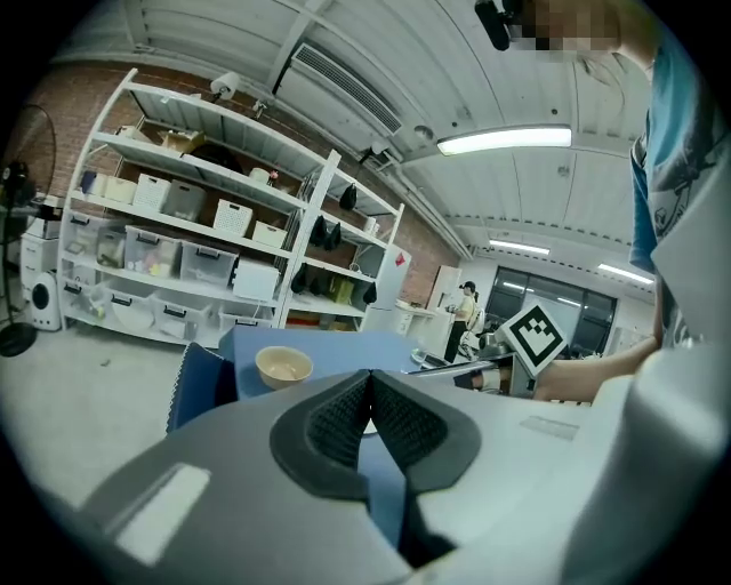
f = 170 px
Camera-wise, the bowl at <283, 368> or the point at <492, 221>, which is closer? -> The bowl at <283, 368>
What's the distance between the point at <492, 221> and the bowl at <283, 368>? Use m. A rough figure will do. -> 3.8 meters
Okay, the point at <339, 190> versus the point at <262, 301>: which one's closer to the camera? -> The point at <262, 301>
